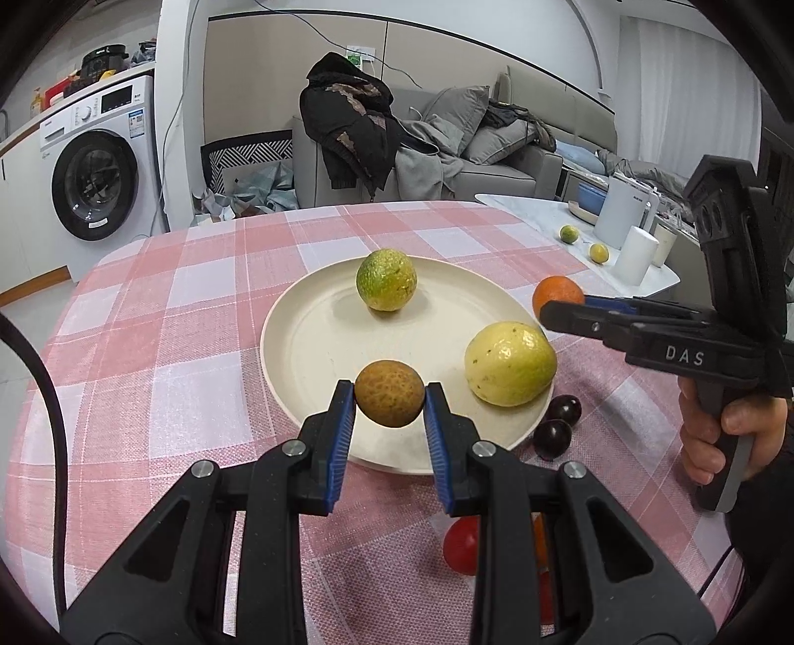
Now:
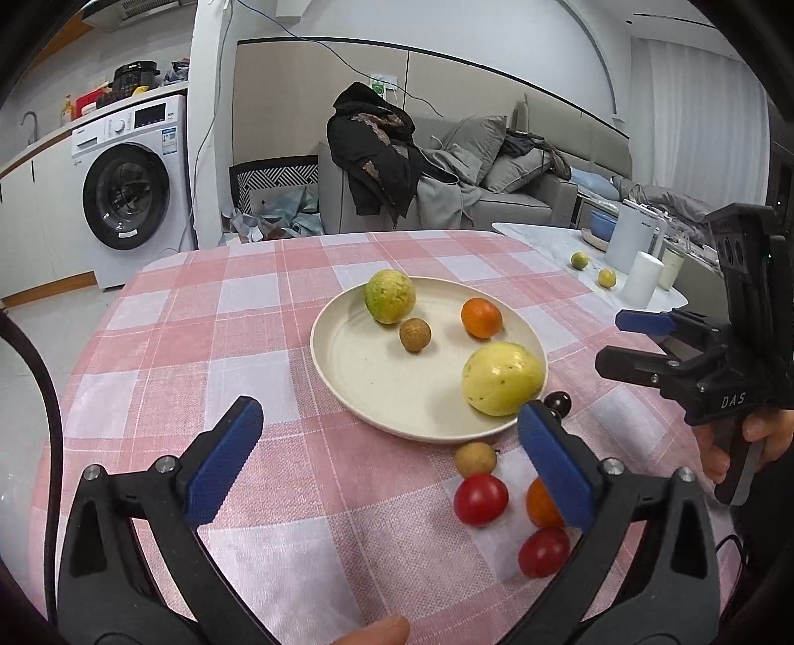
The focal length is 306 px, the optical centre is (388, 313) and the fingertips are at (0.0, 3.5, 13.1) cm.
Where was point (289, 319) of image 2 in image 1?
[244, 312]
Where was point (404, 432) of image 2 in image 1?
[380, 464]
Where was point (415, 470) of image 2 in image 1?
[394, 505]
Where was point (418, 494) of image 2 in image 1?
[400, 536]
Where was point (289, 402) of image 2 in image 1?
[241, 419]
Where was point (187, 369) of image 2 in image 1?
[132, 380]
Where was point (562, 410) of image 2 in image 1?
[570, 417]
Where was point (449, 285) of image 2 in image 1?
[433, 263]
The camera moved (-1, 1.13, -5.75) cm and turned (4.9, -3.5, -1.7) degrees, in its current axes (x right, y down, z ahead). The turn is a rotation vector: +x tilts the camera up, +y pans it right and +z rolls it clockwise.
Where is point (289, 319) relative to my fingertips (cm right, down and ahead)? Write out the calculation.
Same point in image 1: (244, 312)
Lens distortion: too large to triangulate
Depth by eye: about 34.0 cm
Right of the camera: about -11.5 cm
Down from the camera: about 0.8 cm
Offset = (right, down, depth) - fingertips = (-11.5, 0.8, 34.0) - (0.0, 3.5, 13.1) = (-11.5, -2.7, 20.9) cm
Would the fingertips close on that exact spot? no
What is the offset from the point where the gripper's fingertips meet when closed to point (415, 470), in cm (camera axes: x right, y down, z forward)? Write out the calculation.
Same point in image 1: (394, 505)
Lens distortion: too large to triangulate
Depth by eye: about 20.3 cm
Right of the camera: about 1.9 cm
Down from the camera: about 11.5 cm
Offset = (right, down, depth) - fingertips = (1.9, 11.5, 20.3) - (0.0, 3.5, 13.1) = (1.9, 8.0, 7.2) cm
Would the fingertips close on that exact spot? no
